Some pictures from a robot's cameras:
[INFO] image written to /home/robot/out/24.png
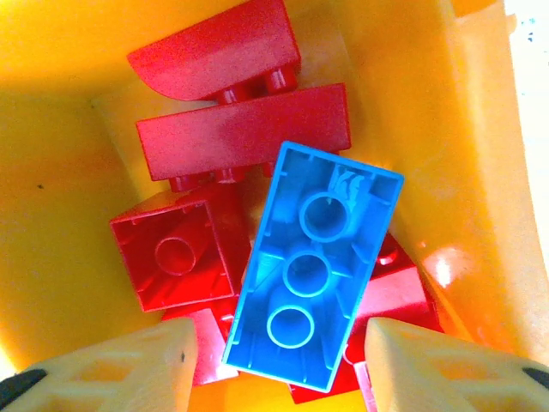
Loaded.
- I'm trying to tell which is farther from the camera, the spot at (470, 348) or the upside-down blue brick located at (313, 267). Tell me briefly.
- The upside-down blue brick located at (313, 267), by depth.
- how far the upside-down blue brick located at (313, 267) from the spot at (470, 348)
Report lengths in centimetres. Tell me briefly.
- Around 4.1 cm.
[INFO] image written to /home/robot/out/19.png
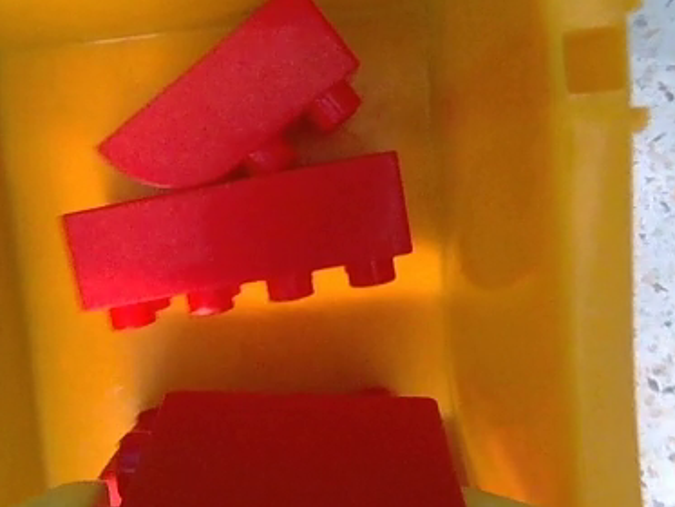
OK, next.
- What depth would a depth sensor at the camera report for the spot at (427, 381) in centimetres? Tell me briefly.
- About 16.5 cm.
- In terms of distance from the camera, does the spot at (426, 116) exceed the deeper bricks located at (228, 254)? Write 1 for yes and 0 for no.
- 1
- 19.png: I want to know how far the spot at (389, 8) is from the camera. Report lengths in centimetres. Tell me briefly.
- Maybe 15.0 cm.
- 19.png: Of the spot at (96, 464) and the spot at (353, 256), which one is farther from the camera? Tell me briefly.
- The spot at (96, 464).
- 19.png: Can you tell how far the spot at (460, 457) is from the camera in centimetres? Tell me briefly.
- Estimated at 16.1 cm.
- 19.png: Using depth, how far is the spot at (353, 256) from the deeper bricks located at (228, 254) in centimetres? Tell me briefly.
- roughly 2.3 cm
